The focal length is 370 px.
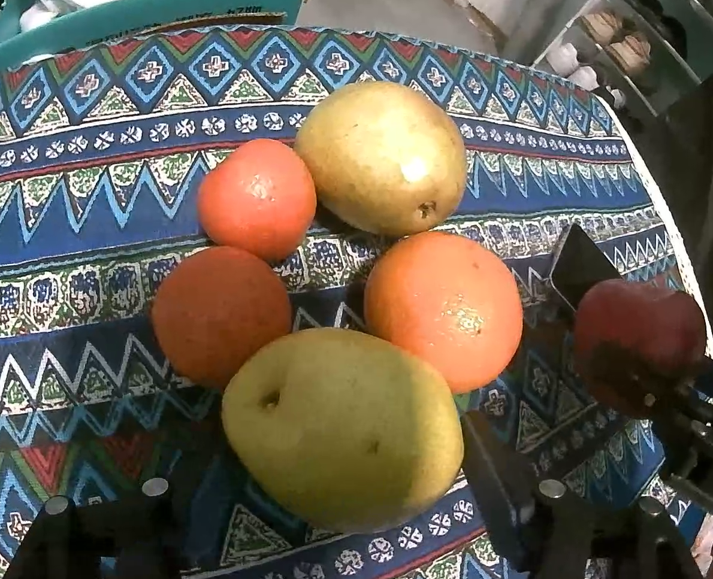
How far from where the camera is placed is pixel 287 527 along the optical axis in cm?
11.5

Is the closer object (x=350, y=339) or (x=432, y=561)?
(x=350, y=339)

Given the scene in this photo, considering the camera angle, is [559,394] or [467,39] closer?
[559,394]

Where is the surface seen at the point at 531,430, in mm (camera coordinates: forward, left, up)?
(166, -92, -72)

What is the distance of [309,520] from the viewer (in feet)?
0.274

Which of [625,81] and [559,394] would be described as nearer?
[559,394]

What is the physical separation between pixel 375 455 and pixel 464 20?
1651 millimetres

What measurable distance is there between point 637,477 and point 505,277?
0.188 m

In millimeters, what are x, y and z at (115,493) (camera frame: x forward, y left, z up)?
(95, 86, -71)

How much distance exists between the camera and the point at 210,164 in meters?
0.157

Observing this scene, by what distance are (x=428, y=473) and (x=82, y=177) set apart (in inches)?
7.10

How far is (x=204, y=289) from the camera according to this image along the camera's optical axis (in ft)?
0.330

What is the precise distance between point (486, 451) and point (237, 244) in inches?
3.95

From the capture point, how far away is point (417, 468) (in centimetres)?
8.0

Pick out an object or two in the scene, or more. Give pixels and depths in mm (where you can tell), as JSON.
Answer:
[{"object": "patterned tablecloth", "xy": [25, 285]}, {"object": "teal box", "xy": [145, 28]}, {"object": "yellow-green pear", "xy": [343, 429], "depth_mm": 77}]

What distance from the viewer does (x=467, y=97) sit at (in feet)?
0.753

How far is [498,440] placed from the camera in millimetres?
87

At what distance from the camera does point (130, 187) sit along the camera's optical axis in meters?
0.138
